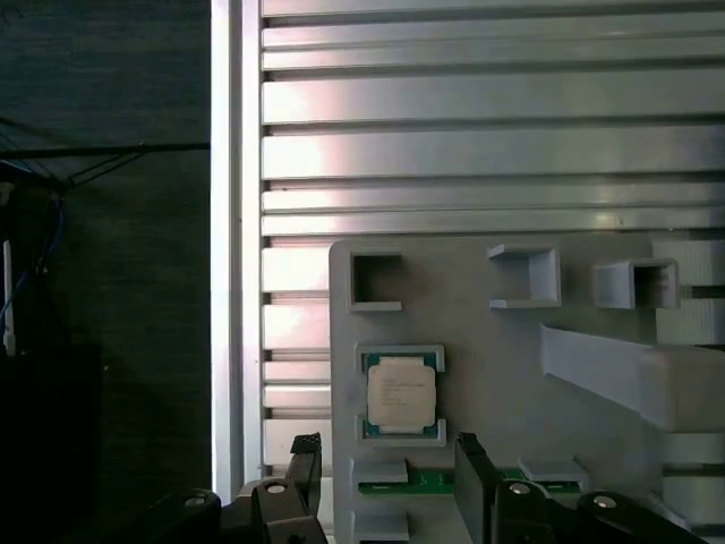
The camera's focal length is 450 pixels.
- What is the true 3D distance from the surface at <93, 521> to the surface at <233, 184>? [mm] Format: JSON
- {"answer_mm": 1250}
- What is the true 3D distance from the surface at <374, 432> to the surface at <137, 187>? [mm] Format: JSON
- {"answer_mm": 1147}
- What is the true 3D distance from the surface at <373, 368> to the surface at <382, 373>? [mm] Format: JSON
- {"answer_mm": 6}
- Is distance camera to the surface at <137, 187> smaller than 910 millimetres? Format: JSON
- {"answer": false}
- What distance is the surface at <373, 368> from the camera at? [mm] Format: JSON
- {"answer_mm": 290}
